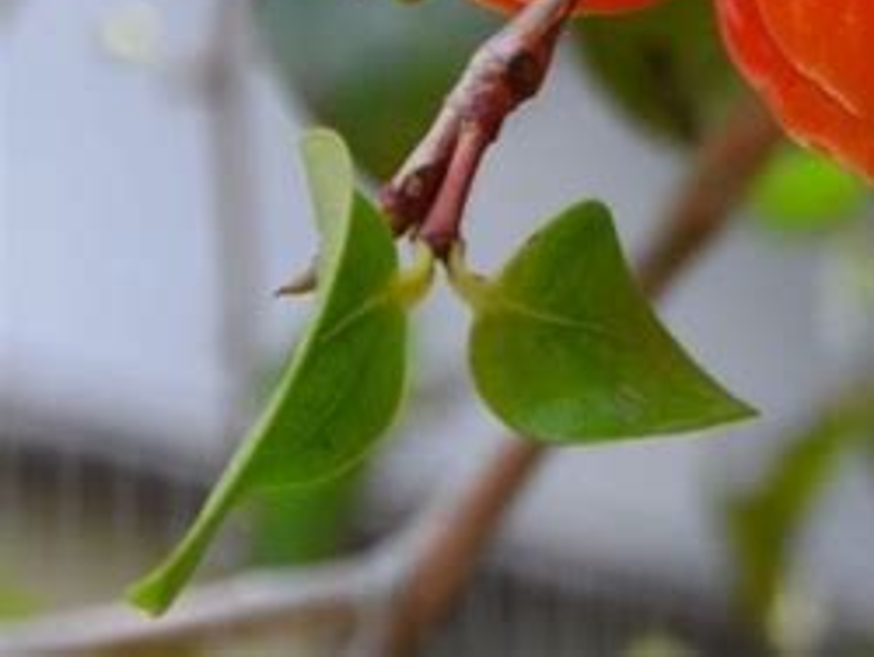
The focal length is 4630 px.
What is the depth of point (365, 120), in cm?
26.0
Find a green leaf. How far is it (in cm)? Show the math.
Location: (319, 368)
Endpoints: (162, 609), (379, 211)
Size in the image = √((379 − 162)² + (609 − 211)²) = 453 px
Physical size ≈ 1.8 cm
Distance from the camera = focal length × physical size / size in the image = 4630 × 1.8 / 453 = 18.4 cm
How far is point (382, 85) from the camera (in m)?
0.261
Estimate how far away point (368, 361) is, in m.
0.181
